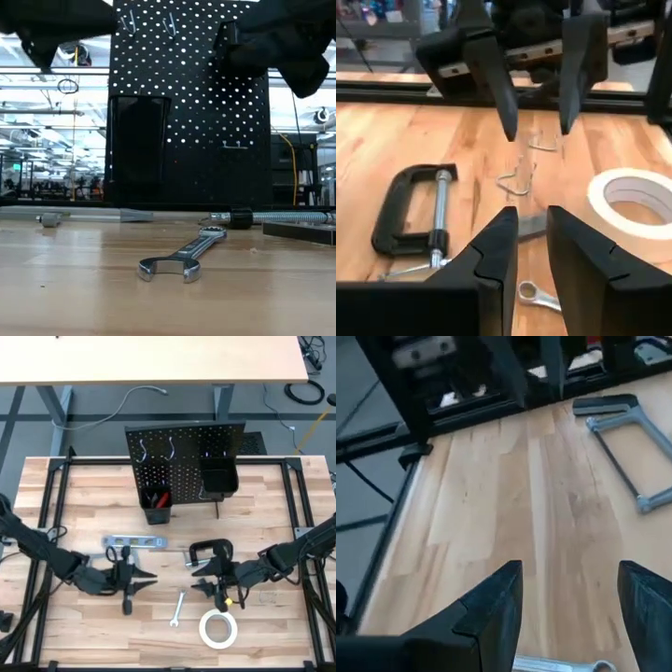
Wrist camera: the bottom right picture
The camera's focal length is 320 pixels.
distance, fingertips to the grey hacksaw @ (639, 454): 32 centimeters.
